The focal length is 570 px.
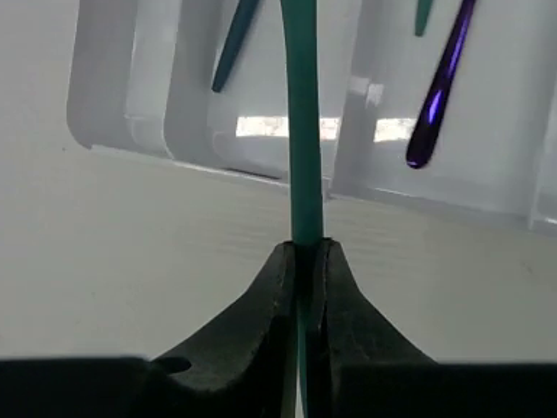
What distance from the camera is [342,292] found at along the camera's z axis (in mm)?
107

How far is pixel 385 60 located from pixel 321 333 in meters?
0.191

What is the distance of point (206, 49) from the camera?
28.7 cm

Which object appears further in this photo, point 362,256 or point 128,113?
point 128,113

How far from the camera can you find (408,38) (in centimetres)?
24.8

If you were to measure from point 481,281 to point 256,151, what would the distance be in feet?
0.399

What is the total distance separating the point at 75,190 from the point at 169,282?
7.6cm

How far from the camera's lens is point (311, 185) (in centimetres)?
13.9

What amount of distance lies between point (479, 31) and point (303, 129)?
14.1cm

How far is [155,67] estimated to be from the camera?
297mm

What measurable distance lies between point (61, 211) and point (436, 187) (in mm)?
211

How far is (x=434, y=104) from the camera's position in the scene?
242 mm

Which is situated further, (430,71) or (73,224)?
(73,224)

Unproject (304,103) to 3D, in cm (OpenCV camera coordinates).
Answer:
(0.6, -2.5, 13.6)

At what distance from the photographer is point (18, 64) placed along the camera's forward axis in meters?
0.337

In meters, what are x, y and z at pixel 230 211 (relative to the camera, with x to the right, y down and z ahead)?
(-0.024, 0.001, 0.293)

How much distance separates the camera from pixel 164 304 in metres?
0.314

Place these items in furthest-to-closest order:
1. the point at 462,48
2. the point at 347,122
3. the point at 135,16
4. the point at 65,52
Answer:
the point at 65,52
the point at 135,16
the point at 347,122
the point at 462,48

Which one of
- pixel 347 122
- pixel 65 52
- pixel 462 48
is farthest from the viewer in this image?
pixel 65 52

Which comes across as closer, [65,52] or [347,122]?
[347,122]

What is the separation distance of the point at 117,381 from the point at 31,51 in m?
0.340

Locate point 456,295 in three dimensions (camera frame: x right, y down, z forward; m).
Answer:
(0.080, 0.039, 0.254)

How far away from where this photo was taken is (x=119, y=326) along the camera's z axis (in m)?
0.327
